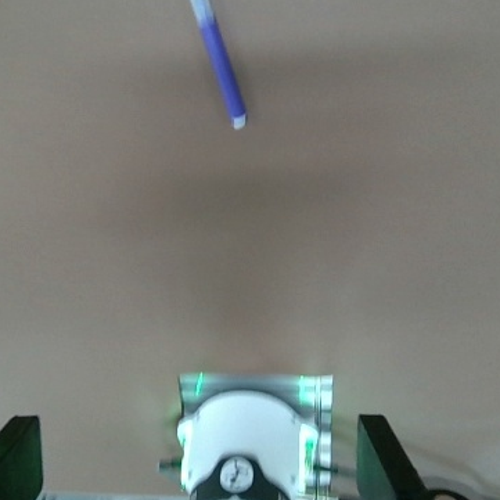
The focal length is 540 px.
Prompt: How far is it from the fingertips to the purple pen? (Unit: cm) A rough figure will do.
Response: 38 cm.

